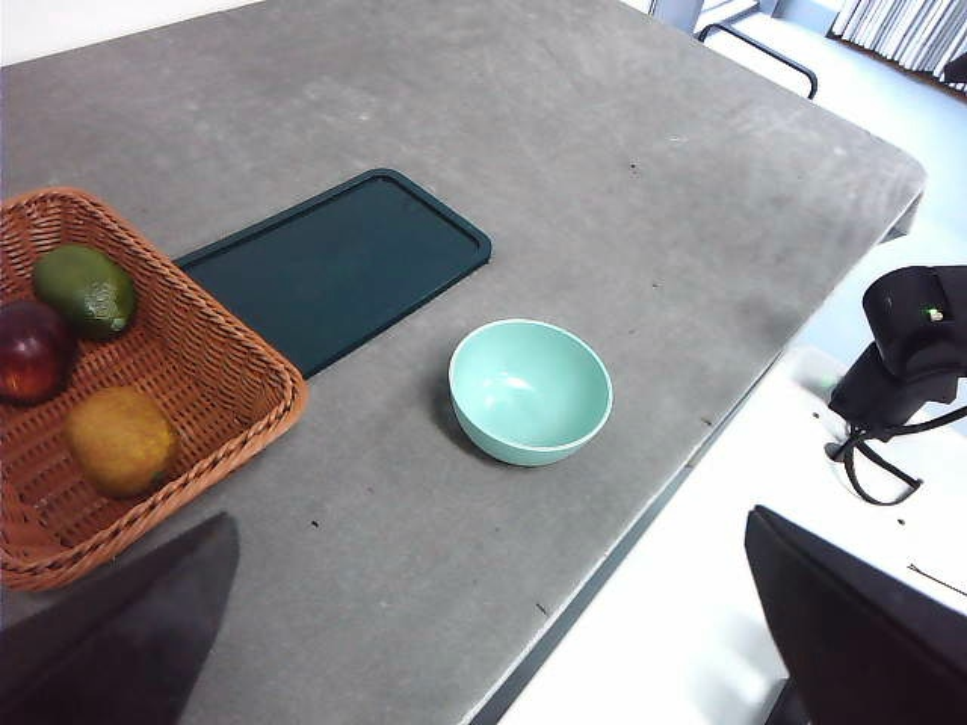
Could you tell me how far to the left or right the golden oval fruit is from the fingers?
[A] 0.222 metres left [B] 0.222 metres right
[A]
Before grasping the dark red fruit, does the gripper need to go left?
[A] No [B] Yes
[B]
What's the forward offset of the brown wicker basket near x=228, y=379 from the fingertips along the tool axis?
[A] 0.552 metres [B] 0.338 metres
[B]
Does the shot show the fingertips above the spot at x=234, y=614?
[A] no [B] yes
[B]
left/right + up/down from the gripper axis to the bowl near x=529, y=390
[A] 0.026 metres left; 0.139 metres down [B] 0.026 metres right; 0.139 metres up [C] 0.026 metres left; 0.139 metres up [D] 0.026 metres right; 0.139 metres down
[D]
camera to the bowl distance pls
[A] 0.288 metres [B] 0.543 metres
[B]
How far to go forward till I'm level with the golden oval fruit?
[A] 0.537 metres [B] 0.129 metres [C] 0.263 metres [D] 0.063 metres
[C]
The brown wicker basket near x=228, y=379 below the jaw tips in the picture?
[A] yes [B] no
[B]
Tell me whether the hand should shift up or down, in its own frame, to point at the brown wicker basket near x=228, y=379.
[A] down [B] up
[A]
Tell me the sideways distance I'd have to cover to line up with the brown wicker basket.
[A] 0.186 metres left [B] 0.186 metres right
[A]
